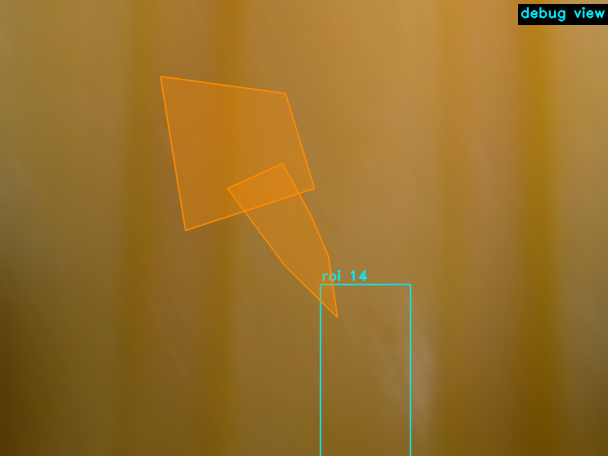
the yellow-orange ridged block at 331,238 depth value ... 7.2 centimetres
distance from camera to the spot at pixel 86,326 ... 7.2 centimetres
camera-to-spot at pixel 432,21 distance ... 7.4 centimetres
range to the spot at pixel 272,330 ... 7.2 centimetres
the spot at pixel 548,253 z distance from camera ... 7.5 centimetres
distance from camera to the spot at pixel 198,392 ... 7.2 centimetres
